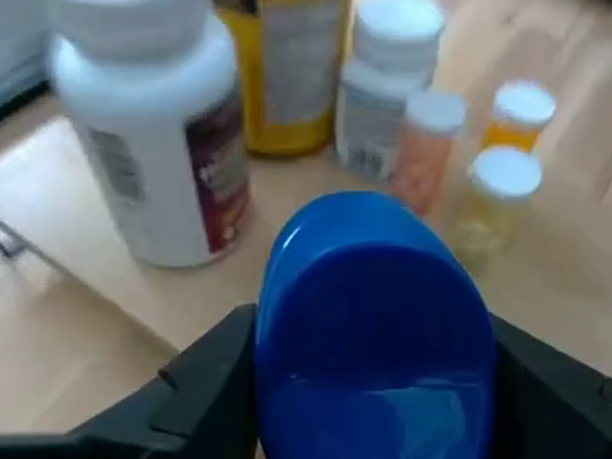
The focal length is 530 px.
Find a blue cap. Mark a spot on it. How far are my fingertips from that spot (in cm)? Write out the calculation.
Where the fingertips would meet: at (374, 335), depth ≈ 11.0 cm
Blue cap: at (371, 337), depth ≈ 8.7 cm
Forward = object depth - fingertip depth = 8.7 - 11.0 = -2.3 cm
Right of the fingertips ≈ -0.2 cm
Down from the fingertips ≈ -0.3 cm
Total distance = sqrt(forward^2 + right^2 + down^2) = sqrt((-2.3)^2 + (-0.2)^2 + (-0.3)^2) = 2.3 cm
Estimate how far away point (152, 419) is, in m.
0.062
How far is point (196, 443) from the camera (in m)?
0.059
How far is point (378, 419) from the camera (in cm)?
8.6
